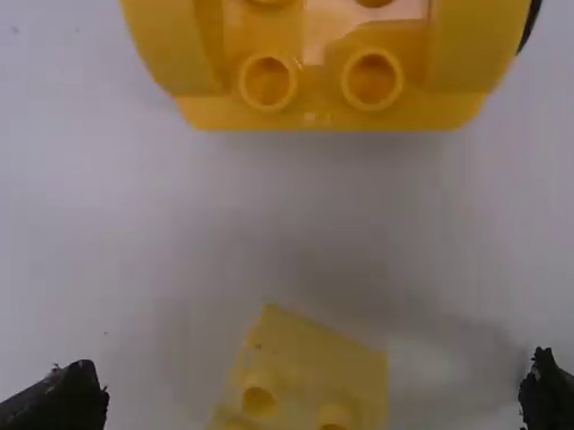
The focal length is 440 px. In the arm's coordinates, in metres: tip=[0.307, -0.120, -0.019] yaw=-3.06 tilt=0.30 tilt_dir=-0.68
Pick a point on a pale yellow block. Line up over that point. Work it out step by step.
Pale yellow block: pixel (301, 405)
Where the gripper would land: (308, 387)
Offset right in the image ≈ 0.000 m
Offset up in the image ≈ 0.000 m
Image right, in the arm's axes = (cos(yaw), sin(yaw)) = (cos(-3.06), sin(-3.06)) = (-0.997, -0.082)
Image up, in the arm's axes = (-sin(yaw), cos(yaw)) = (0.082, -0.997)
Move = offset right × image right + offset up × image up = 0.000 × (-0.997, -0.082) + 0.000 × (0.082, -0.997) = (0.000, 0.000) m
New position = tip + move = (0.307, -0.120) + (0.000, 0.000) = (0.307, -0.120) m
Length of the move = √(0.000² + 0.000²) = 0.000 m
Lined up to begin with (within 0.02 m)? 0.000 < 0.02, so yes
